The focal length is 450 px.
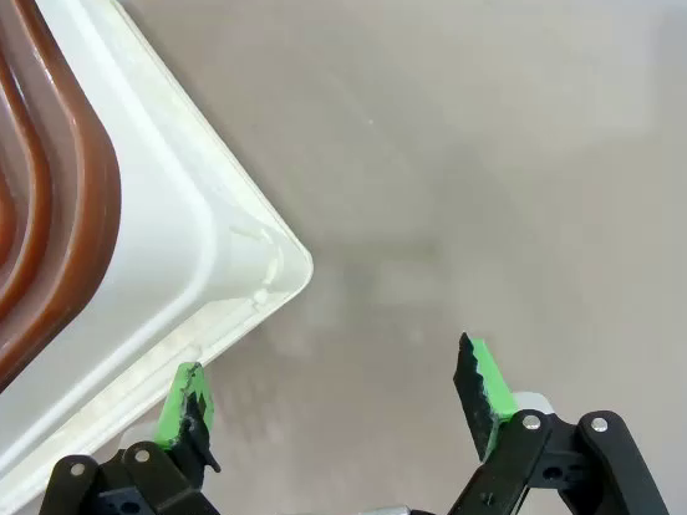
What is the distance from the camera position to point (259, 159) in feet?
0.864

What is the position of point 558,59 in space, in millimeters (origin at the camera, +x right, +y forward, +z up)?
(141, 251, 128)

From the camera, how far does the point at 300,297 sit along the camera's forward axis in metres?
0.255

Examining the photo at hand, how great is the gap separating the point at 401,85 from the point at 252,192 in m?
0.111

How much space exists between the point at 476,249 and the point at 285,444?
0.519ft

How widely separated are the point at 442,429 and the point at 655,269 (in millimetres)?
166

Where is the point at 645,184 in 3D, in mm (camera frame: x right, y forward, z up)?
(193, 241, 45)

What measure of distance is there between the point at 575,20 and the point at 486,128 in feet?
0.376

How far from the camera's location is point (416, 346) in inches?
9.74

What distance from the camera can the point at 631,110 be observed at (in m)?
0.244

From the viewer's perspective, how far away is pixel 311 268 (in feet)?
0.838

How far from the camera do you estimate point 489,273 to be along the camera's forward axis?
24.7cm

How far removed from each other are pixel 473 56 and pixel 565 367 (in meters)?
0.197

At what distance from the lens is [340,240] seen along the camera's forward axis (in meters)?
0.256

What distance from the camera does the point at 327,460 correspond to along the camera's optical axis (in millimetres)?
247

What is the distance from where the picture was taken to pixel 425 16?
0.261 metres

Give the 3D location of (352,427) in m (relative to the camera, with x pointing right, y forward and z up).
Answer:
(0.006, 0.247, -0.098)

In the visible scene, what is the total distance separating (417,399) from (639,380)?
14.3cm
